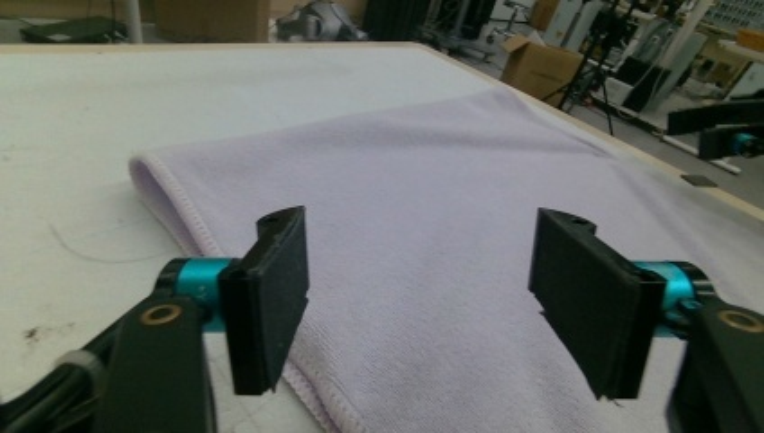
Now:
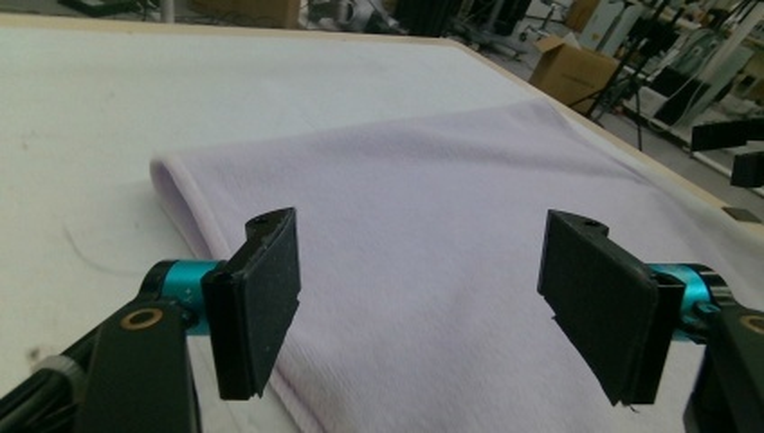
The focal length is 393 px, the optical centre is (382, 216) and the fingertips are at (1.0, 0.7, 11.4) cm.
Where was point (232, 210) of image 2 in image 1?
[209, 198]
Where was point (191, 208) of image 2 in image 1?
[171, 198]
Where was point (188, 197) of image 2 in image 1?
[167, 188]
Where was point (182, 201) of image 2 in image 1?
[162, 193]
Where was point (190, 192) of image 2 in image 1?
[168, 183]
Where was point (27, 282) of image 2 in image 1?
[19, 274]
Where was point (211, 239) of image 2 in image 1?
[192, 224]
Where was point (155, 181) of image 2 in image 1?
[135, 179]
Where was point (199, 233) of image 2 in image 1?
[179, 221]
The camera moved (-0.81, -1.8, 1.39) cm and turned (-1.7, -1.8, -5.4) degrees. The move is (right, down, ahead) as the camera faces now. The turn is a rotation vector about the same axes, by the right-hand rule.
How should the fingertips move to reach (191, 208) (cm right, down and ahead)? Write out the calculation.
Same point in image 1: (171, 198)
Lens distortion: small
Without the rotation = (171, 198) rotated by (1.7, 1.8, 5.4) degrees = (189, 168)
Parallax in y = 168 − 208 = -40 px
Pixels from centre = 168 − 216 = -48 px
Depth = (focal length × move down − pixels from centre × move ahead) / parallax = (393 × (-1.8) − (-48) × 1.39) / (-40) = (-707.4 − (-66.72)) / (-40) = -640.68 / (-40) = 16.0 cm
Right of the camera = (x − centre x) × depth / focal length = (191 − 382) × 16.0 / 393 = -7.8 cm
Down from the camera = (y − centre y) × depth / focal length = (208 − 216) × 16.0 / 393 = -0.3 cm
From the fingertips = (right, down, depth) − fingertips = (-7.8, -0.3, 16.0) − (1.0, 0.7, 11.4) = (-8.8, -1.0, 4.6) cm
Would the fingertips close on that exact spot? no
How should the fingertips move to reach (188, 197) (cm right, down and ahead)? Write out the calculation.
Same point in image 1: (167, 188)
Lens distortion: small
Without the rotation = (167, 188) rotated by (1.7, 1.8, 5.4) degrees = (186, 158)
Parallax in y = 158 − 197 = -39 px
Pixels from centre = 158 − 216 = -58 px
Depth = (focal length × move down − pixels from centre × move ahead) / parallax = (393 × (-1.8) − (-58) × 1.39) / (-39) = (-707.4 − (-80.62)) / (-39) = -626.78 / (-39) = 16.1 cm
Right of the camera = (x − centre x) × depth / focal length = (188 − 382) × 16.1 / 393 = -7.9 cm
Down from the camera = (y − centre y) × depth / focal length = (197 − 216) × 16.1 / 393 = -0.8 cm
From the fingertips = (right, down, depth) − fingertips = (-7.9, -0.8, 16.1) − (1.0, 0.7, 11.4) = (-8.9, -1.5, 4.7) cm
Would the fingertips close on that exact spot? no
